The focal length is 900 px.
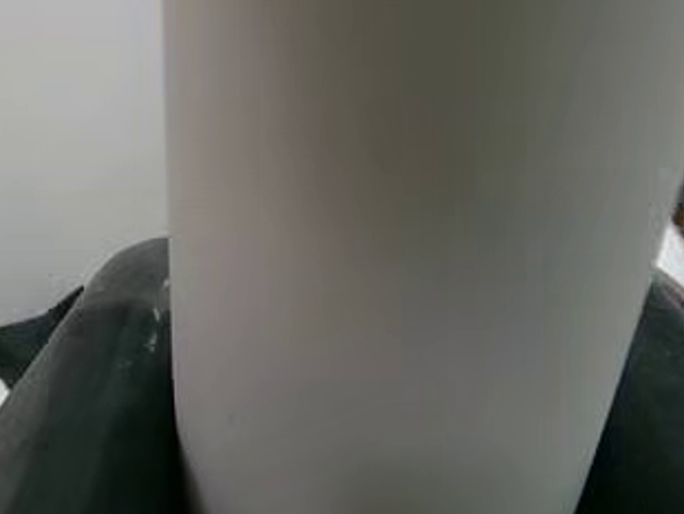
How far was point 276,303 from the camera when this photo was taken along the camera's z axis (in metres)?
0.054

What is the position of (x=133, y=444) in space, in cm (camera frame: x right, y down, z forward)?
(-1.4, 1.2, 6.0)

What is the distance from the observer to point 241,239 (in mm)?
54

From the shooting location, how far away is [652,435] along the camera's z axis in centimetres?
6.4

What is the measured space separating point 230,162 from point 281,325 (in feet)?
0.034

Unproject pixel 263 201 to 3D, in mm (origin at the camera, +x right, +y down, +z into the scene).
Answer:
(-5, -3, 53)

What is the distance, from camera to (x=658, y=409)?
65 millimetres

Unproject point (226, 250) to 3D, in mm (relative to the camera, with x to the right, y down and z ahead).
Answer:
(-7, 0, 55)

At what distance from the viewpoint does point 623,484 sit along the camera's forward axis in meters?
0.063

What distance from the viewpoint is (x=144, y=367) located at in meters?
0.065

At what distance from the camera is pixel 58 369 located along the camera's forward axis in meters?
0.064

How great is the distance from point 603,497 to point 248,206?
0.033 m

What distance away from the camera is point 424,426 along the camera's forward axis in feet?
0.186

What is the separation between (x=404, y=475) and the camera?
0.058m

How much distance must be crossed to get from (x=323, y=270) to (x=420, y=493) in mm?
17
